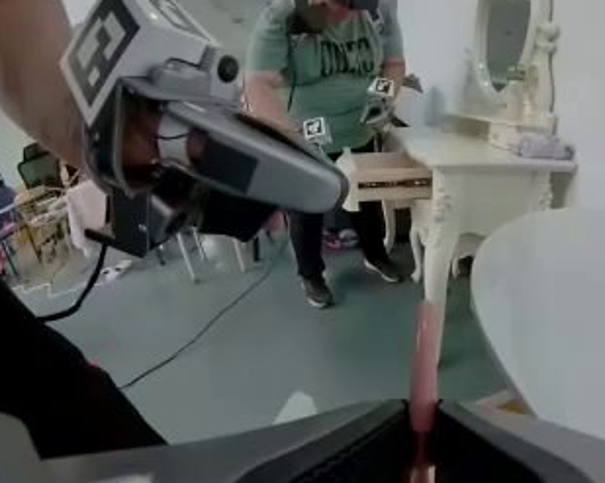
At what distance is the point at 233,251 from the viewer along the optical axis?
7.858 feet

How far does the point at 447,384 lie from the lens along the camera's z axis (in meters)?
0.874

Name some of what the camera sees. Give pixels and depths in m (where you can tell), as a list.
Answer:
- green shirt (322, 45)
- cream dressing table (476, 175): 0.663 m
- oval mirror (510, 16)
- thin pink stick (421, 401): 0.100 m

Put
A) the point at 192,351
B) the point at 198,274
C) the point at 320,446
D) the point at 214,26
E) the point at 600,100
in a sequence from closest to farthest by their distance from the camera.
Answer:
the point at 320,446 → the point at 600,100 → the point at 192,351 → the point at 198,274 → the point at 214,26

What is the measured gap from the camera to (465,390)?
82.5 centimetres

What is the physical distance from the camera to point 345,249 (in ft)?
6.821

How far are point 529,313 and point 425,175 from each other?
75.5 cm

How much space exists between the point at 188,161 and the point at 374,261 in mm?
1644

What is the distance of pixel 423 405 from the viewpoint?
9.9 cm

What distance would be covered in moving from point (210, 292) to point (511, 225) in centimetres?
182.9

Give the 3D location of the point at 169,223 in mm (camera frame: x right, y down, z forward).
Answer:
(-92, -12, 215)

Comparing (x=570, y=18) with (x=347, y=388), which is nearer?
(x=570, y=18)

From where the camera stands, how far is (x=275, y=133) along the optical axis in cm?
21.0

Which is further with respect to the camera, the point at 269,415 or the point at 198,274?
the point at 198,274

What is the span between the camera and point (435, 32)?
5.207 feet

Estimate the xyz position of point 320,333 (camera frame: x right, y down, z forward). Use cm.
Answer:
(6.6, 42.0, 135.5)

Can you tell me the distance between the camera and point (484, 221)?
0.725m

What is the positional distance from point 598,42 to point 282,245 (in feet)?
7.057
